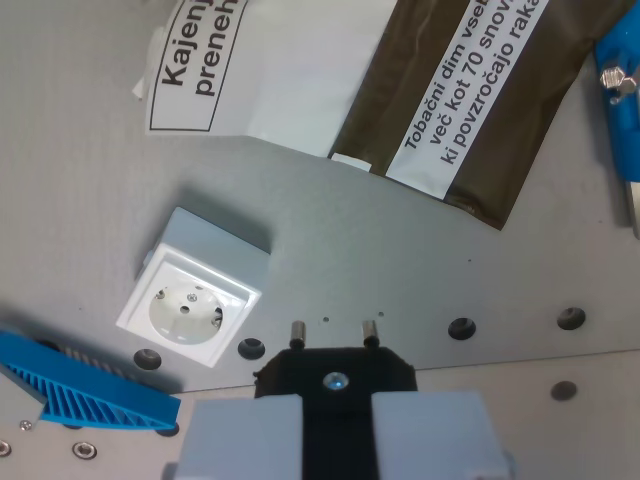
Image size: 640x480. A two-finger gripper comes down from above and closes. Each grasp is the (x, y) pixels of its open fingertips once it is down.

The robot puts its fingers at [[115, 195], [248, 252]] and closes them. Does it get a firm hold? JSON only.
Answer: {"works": false, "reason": "finger_hits_object"}

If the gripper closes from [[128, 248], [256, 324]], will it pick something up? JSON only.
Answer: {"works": true}

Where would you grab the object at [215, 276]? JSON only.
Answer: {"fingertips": [[129, 251], [258, 315]]}

